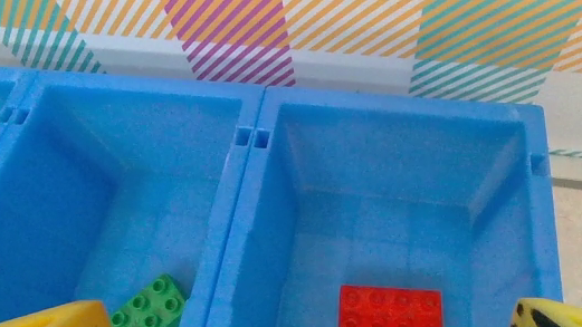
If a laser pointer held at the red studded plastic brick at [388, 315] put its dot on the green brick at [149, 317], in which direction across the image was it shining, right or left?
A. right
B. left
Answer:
B
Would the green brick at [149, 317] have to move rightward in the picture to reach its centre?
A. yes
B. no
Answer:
A
